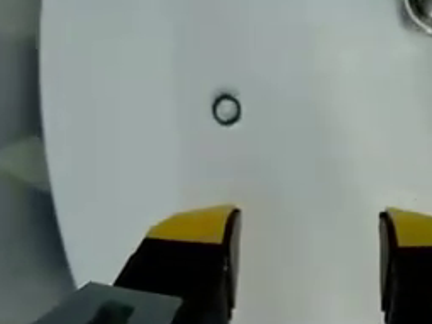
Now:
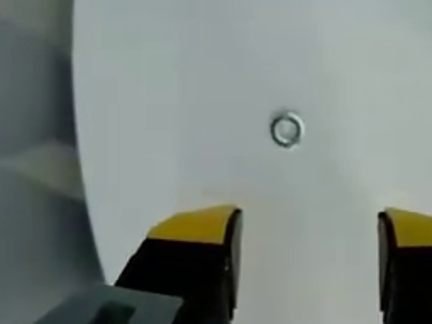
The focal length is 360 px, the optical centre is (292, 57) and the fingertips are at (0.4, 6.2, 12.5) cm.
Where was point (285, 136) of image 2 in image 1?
[226, 115]
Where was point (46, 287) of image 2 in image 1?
[20, 279]
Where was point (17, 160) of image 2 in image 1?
out of view
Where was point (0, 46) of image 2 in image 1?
out of view
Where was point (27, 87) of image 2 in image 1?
[3, 84]
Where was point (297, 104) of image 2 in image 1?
[238, 85]
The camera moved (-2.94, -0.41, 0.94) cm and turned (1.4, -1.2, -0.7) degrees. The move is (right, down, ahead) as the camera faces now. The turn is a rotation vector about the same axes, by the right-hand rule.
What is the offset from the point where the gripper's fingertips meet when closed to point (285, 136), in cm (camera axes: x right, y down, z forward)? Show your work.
Match in image 1: (226, 115)
Lens distortion: small
Without the rotation = (226, 115) rotated by (-1.4, 1.2, 0.7) degrees = (233, 123)
Disparity in x = 233 - 285 = -52 px
Pixels from centre = 233 - 292 = -59 px
Depth = (focal length * move right - pixels from centre * move ahead) / disparity = (360 * (-2.94) - (-59) * 0.94) / (-52) = (-1058.4 - (-55.46)) / (-52) = -1002.94 / (-52) = 19.3 cm
Right of the camera = (x - centre x) * depth / focal length = (285 - 292) * 19.3 / 360 = -0.4 cm
Down from the camera = (y - centre y) * depth / focal length = (136 - 57) * 19.3 / 360 = 4.2 cm
From the fingertips = (right, down, depth) - fingertips = (-0.4, 4.2, 19.3) - (0.4, 6.2, 12.5) = (-0.8, -2.0, 6.8) cm
If I closed now, would that point be between the fingertips? no
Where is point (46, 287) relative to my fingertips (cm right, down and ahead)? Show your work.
Match in image 1: (20, 279)
Lens distortion: too large to triangulate
Depth by eye: about 16.1 cm
Right of the camera: about -16.5 cm
Down from the camera: about 15.4 cm
From the fingertips = (right, down, depth) - fingertips = (-16.5, 15.4, 16.1) - (0.4, 6.2, 12.5) = (-16.9, 9.2, 3.6) cm
If I closed now, would that point be between the fingertips? no
